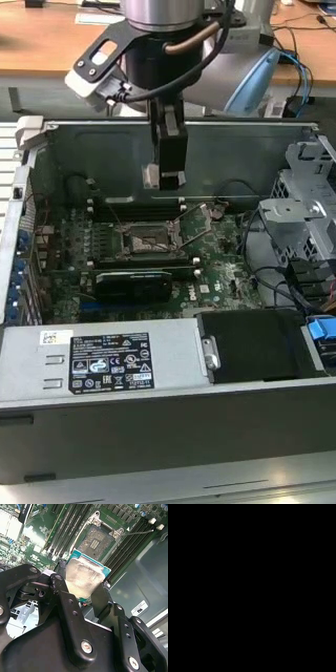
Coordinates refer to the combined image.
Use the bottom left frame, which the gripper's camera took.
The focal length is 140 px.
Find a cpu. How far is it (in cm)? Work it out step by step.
Position in the image: (85, 577)
Opposite edges: (66, 567), (97, 586)
Apparent size = √((97 - 66)² + (586 - 567)²) = 36 px
Actual size ≈ 4.0 cm
Distance from the camera = focal length · actual size / apparent size = 140 · 4.0 / 36 = 15.6 cm
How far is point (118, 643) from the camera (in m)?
0.077
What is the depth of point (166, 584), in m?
0.202
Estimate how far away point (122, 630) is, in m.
0.086
